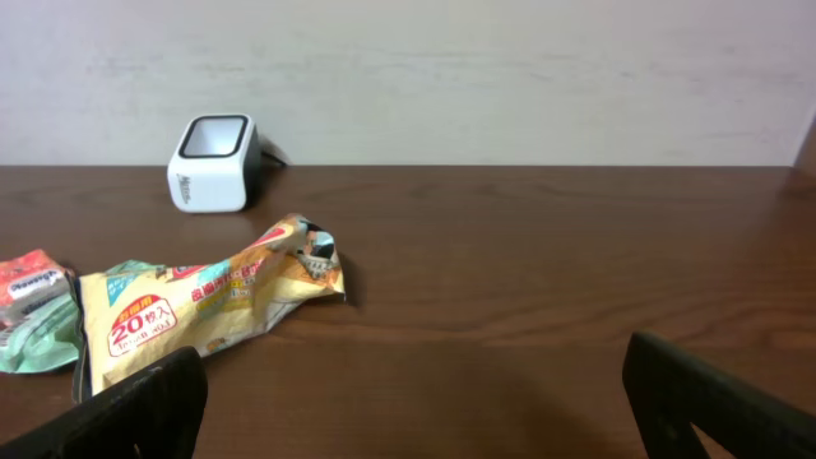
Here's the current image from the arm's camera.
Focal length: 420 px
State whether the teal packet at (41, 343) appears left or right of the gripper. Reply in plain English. With respect to the fingers, the teal packet at (41, 343) is located on the left.
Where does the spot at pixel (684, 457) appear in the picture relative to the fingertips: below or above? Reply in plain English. In the picture, the spot at pixel (684, 457) is below the fingertips.
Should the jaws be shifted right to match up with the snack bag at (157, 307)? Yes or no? no
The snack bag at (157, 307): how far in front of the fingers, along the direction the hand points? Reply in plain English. The gripper's remaining advance to be level with the snack bag at (157, 307) is 13.8 centimeters.
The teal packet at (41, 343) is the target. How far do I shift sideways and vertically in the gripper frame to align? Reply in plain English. In the tool frame, pointing the fingers straight at the teal packet at (41, 343) calls for a shift of 25.8 centimeters left and 12.4 centimeters down.
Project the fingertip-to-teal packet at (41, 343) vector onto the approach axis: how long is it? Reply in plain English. Depth-wise, along the approach, the teal packet at (41, 343) lies in front of the fingers by 15.6 centimeters.
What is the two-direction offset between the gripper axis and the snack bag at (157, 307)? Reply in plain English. The alignment correction needed for the snack bag at (157, 307) in the gripper frame is 15.4 centimeters left and 8.0 centimeters down.
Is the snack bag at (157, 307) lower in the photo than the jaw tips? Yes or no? No.
